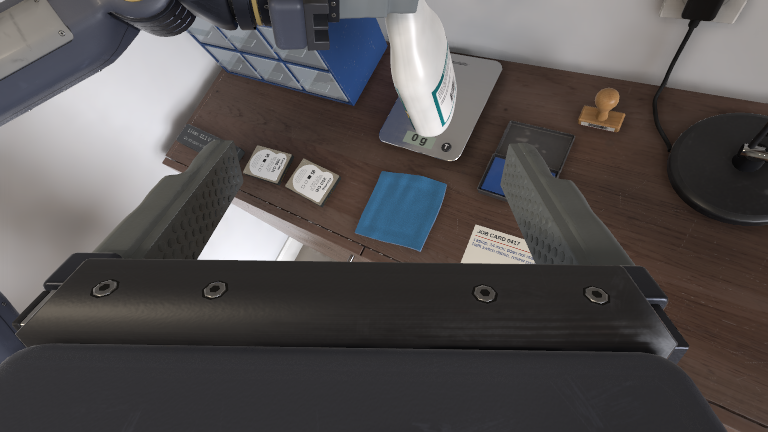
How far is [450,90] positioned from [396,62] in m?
0.10

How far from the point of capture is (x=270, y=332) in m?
0.07

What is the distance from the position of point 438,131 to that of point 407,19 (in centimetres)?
15.6

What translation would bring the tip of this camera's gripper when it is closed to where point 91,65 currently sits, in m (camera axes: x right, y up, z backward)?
(-0.244, 0.106, -0.167)

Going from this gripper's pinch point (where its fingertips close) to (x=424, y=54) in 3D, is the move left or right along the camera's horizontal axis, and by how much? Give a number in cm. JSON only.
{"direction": "right", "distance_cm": 4.8}

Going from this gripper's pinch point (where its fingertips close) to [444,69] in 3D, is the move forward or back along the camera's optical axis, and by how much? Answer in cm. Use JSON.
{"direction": "forward", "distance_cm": 28.2}

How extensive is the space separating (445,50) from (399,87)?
0.07 metres

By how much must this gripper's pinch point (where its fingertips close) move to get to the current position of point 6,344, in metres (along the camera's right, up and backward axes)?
(-0.327, -0.135, -0.177)

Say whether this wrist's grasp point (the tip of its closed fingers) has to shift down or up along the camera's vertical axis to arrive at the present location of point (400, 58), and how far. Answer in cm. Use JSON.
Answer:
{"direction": "up", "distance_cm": 14.2}

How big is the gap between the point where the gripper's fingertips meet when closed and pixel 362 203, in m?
0.56

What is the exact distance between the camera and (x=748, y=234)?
0.51m

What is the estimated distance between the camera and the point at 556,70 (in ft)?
2.26

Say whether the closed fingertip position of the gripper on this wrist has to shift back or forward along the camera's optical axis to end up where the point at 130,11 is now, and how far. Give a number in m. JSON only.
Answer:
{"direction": "forward", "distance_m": 0.142}

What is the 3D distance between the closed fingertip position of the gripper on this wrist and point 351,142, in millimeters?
631

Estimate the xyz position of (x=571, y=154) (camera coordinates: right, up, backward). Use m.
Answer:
(0.305, 0.100, -0.627)

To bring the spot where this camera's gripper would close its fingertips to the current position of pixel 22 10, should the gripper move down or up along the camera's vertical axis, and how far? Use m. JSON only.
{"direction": "up", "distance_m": 0.133}

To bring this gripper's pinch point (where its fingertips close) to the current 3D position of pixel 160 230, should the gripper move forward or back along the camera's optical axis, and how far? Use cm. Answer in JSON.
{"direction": "back", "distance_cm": 5.4}

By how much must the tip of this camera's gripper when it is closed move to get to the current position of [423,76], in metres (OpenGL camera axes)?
(0.048, 0.127, -0.251)

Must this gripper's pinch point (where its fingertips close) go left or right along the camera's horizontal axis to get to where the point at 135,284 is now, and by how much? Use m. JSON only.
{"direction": "left", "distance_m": 0.042}

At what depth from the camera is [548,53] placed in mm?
683
